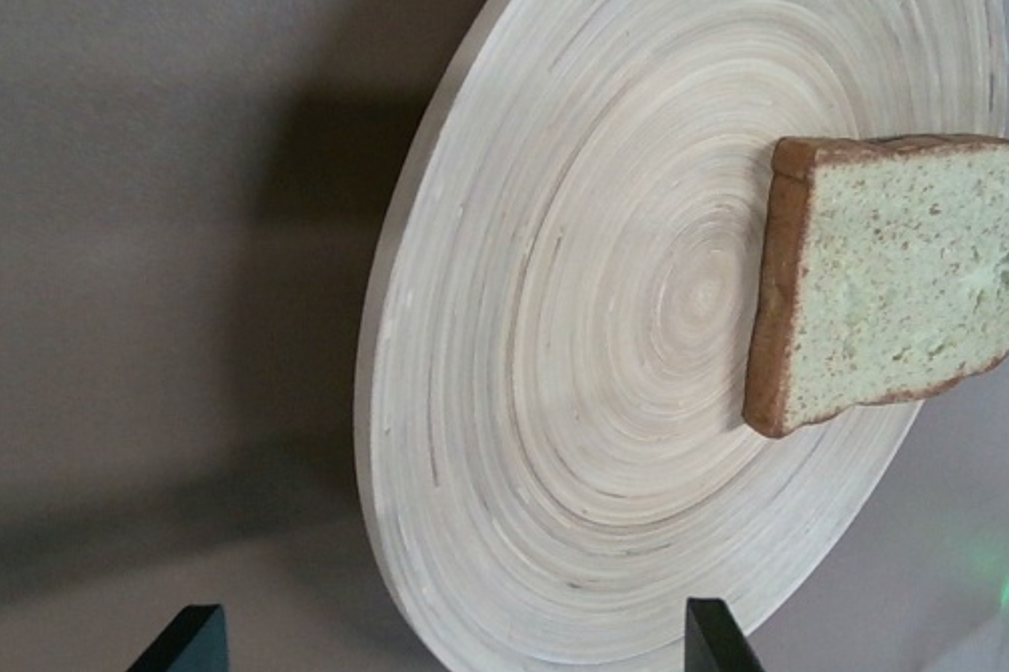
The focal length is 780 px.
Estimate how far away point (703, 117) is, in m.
0.249
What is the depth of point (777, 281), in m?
0.292
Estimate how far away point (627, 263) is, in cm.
25.1
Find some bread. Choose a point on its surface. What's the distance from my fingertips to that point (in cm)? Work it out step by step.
Where the fingertips would meet: pixel (460, 617), depth: about 16.4 cm
Bread: pixel (909, 245), depth: about 29.9 cm
Forward = object depth - fingertip depth = 29.9 - 16.4 = 13.5 cm
Right of the fingertips: about 16.6 cm
Down from the fingertips: about -9.3 cm
Distance = sqrt(forward^2 + right^2 + down^2) = sqrt(13.5^2 + 16.6^2 + (-9.3)^2) = 23.3 cm
